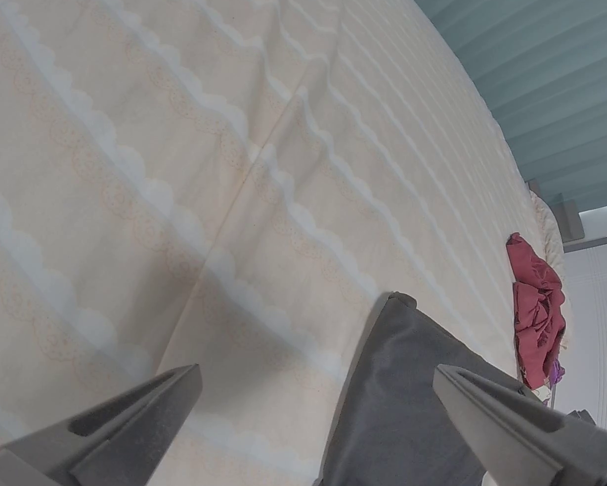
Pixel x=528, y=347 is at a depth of 42.8 cm.
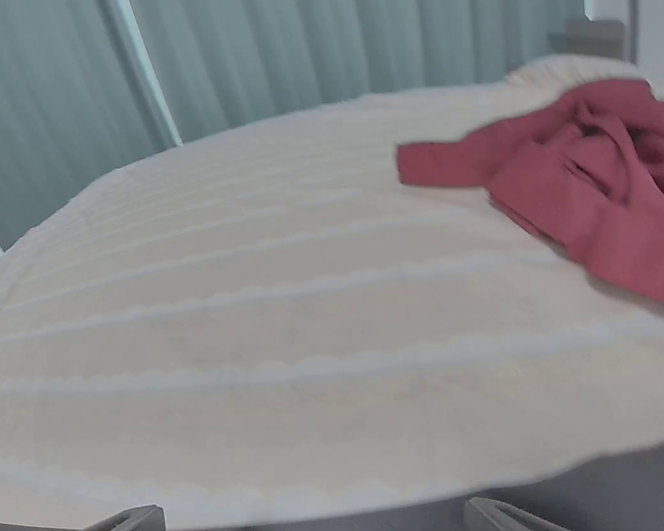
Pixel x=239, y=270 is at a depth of 27.7 cm.
